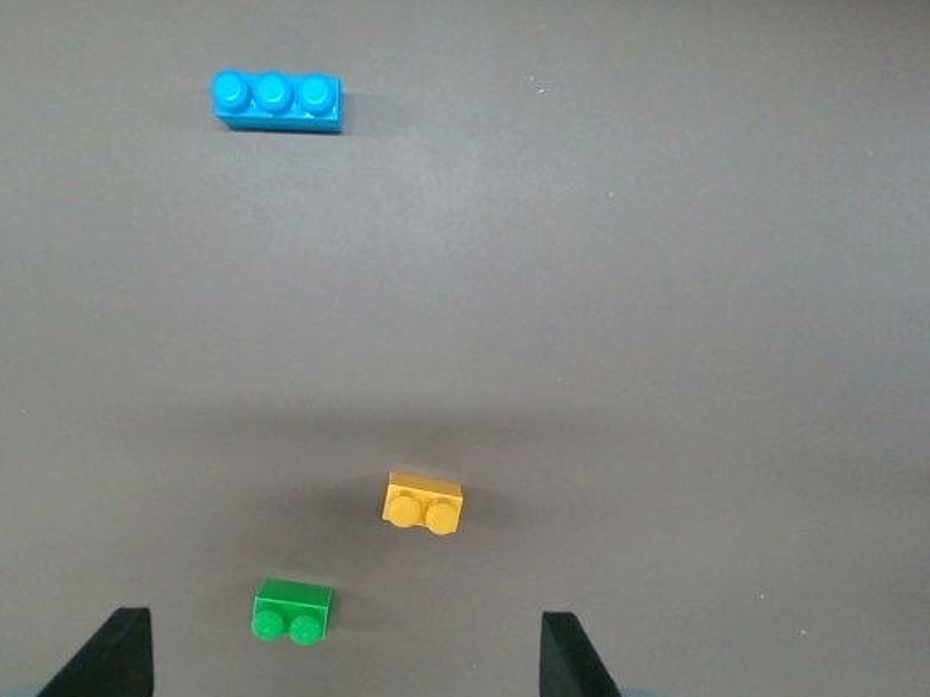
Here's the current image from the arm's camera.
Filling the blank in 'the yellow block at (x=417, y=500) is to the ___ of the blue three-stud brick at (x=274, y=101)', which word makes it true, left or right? right
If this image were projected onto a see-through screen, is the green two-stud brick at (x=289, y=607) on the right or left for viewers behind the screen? right
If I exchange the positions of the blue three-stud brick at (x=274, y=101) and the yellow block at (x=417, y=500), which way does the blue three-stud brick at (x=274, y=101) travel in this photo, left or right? right
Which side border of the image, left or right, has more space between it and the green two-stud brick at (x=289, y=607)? right
